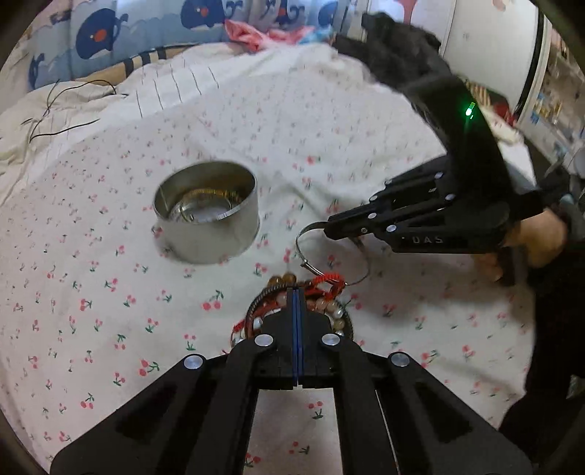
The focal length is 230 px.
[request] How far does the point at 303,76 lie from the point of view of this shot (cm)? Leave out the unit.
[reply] 54.6
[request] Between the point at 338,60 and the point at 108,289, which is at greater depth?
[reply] point at 338,60
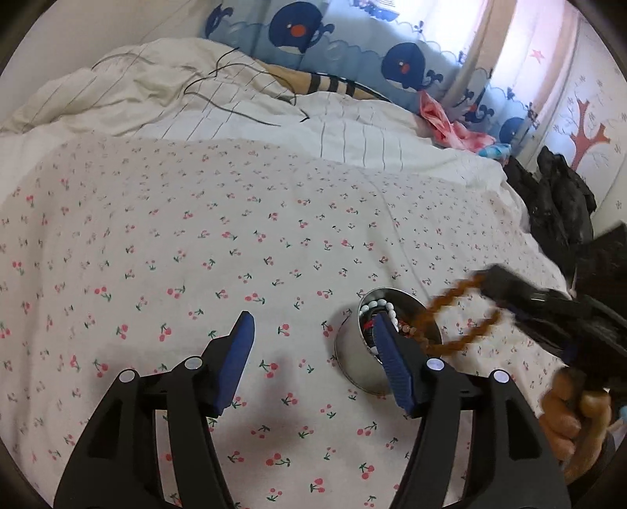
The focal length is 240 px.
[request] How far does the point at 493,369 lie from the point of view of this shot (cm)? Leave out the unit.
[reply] 23.2
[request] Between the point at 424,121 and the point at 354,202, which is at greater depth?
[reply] point at 424,121
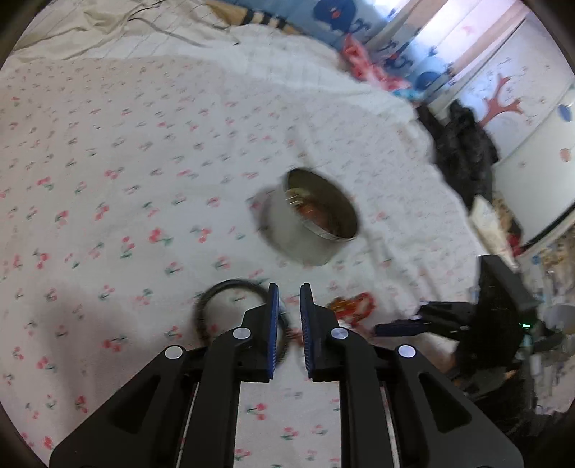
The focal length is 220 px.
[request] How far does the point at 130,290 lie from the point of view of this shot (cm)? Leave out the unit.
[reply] 12.6
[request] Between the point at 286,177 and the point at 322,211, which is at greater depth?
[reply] point at 322,211
